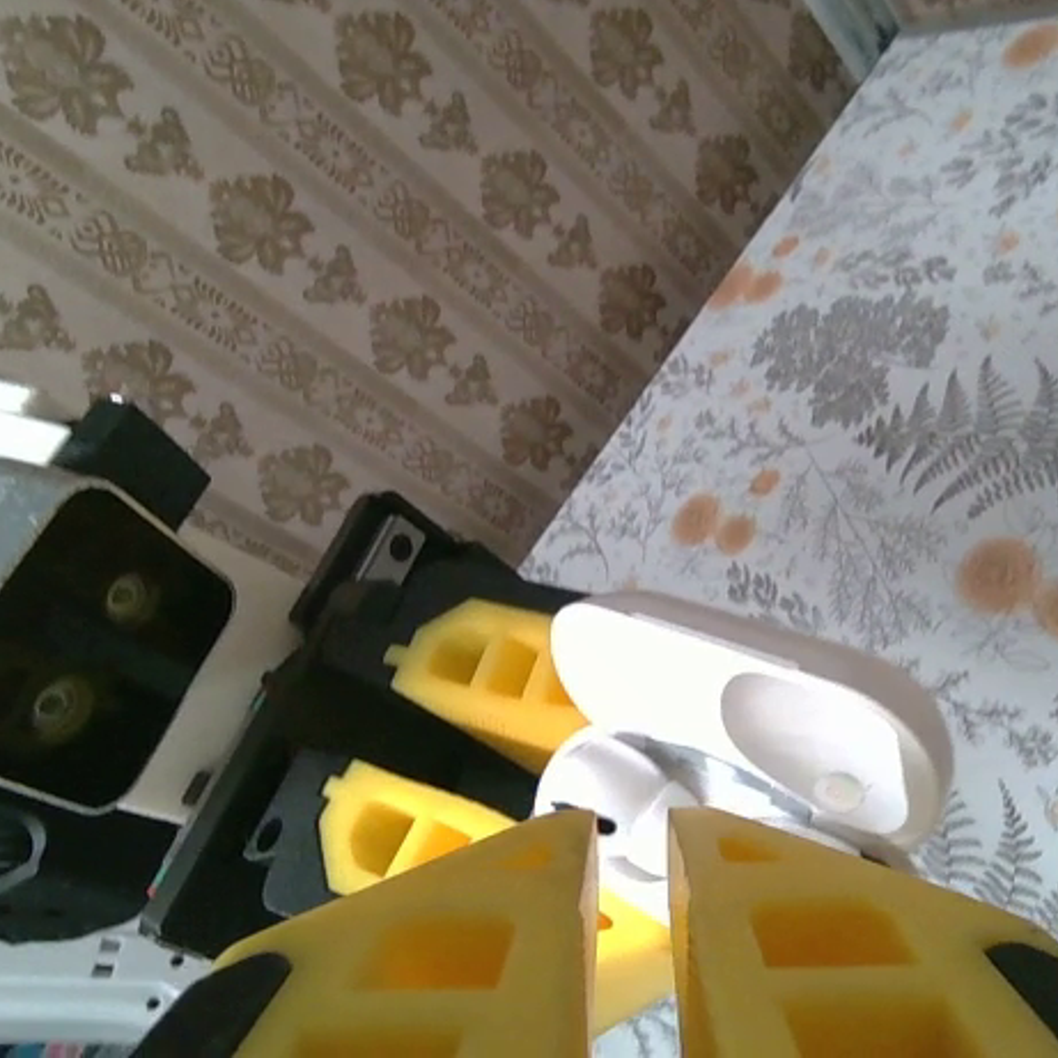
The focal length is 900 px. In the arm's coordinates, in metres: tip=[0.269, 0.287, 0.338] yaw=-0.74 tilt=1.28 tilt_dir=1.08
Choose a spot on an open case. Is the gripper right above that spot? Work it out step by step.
Open case: at (765, 726)
Where the gripper would land: right of the image
Gap right in the image: about 0.009 m (as if seen from straight overhead; perspective puts the point's pixel left of the landing spot)
Gap up in the image: about 0.017 m
Image right, in the arm's axes = (cos(yaw), sin(yaw)) = (cos(-0.74), sin(-0.74)) = (0.738, -0.674)
Image up, in the arm's axes = (-sin(yaw), cos(yaw)) = (0.674, 0.738)
Move = gap right * image right + gap up * image up = 0.009 * (0.738, -0.674) + 0.017 * (0.674, 0.738) = (0.018, 0.006) m
New position = tip + move = (0.269, 0.287) + (0.018, 0.006) = (0.287, 0.293) m
Length of the move = sqrt(0.018^2 + 0.006^2) = 0.019 m
Lined up (within 0.02 m)? 0.019 < 0.02, so yes
